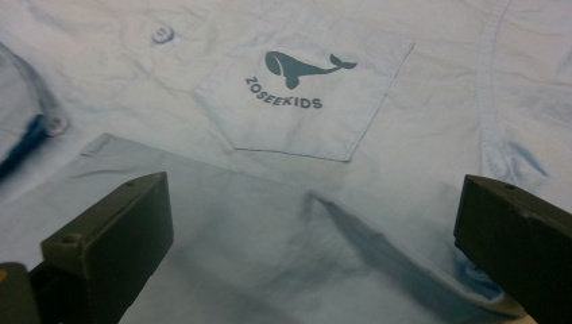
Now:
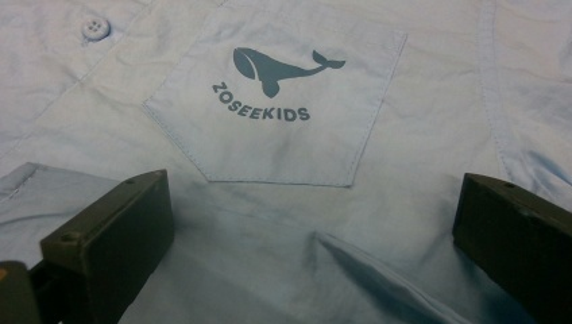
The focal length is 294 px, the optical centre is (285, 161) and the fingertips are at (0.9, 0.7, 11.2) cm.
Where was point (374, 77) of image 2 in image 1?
[380, 76]
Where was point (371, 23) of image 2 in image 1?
[383, 34]
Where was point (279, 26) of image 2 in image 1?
[305, 34]
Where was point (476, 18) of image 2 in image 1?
[481, 30]
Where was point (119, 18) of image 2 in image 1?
[180, 27]
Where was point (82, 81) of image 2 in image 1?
[148, 72]
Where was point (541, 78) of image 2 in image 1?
[534, 82]
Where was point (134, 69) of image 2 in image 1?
[187, 65]
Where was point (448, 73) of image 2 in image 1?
[447, 74]
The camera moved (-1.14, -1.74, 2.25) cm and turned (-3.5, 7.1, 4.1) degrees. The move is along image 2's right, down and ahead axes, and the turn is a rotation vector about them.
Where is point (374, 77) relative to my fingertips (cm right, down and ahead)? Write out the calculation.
In image 1: (380, 76)
Lens distortion: small
With the camera's turn undone = (380, 76) rotated by (3.5, -7.1, -4.1) degrees = (336, 54)
Disparity in x = 336 − 374 = -38 px
Pixels from centre = 336 − 285 = 51 px
Depth = (focal length × move right − pixels from centre × move ahead) ÷ disparity = (294 × (-1.14) − 51 × 2.25) ÷ (-38) = (-335.16 − 114.75) ÷ (-38) = -449.91 ÷ (-38) = 11.8 cm
Right of the camera = (x − centre x) × depth ÷ focal length = (374 − 285) × 11.8 ÷ 294 = 3.6 cm
Down from the camera = (y − centre y) × depth ÷ focal length = (77 − 161) × 11.8 ÷ 294 = -3.4 cm
Offset = (right, down, depth) − fingertips = (3.6, -3.4, 11.8) − (0.9, 0.7, 11.2) = (2.7, -4.1, 0.6) cm
Between the fingers? no
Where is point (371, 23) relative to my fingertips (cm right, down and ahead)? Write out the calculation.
In image 1: (383, 34)
Lens distortion: small
With the camera's turn undone = (383, 34) rotated by (3.5, -7.1, -4.1) degrees = (336, 11)
Disparity in x = 336 − 371 = -35 px
Pixels from centre = 336 − 285 = 51 px
Depth = (focal length × move right − pixels from centre × move ahead) ÷ disparity = (294 × (-1.14) − 51 × 2.25) ÷ (-35) = (-335.16 − 114.75) ÷ (-35) = -449.91 ÷ (-35) = 12.9 cm
Right of the camera = (x − centre x) × depth ÷ focal length = (371 − 285) × 12.9 ÷ 294 = 3.8 cm
Down from the camera = (y − centre y) × depth ÷ focal length = (23 − 161) × 12.9 ÷ 294 = -6.1 cm
Offset = (right, down, depth) − fingertips = (3.8, -6.1, 12.9) − (0.9, 0.7, 11.2) = (2.9, -6.8, 1.7) cm
Between the fingers? no
